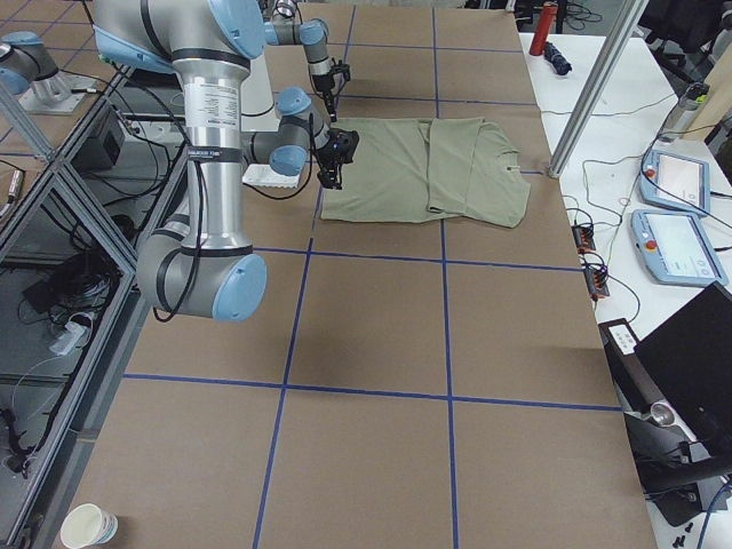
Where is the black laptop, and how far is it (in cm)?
(689, 356), 87.2 cm
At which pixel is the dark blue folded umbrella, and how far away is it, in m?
(554, 56), 2.019 m
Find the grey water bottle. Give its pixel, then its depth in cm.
(693, 98), 157.5 cm
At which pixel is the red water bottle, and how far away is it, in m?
(544, 28), 1.973 m
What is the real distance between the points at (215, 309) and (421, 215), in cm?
81.4
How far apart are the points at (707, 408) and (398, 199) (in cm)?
93.6
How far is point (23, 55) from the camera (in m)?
1.503
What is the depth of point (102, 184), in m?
2.437
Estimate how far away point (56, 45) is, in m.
1.975
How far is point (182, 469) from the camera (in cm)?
91.5
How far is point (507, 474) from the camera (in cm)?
91.1
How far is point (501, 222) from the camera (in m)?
1.307
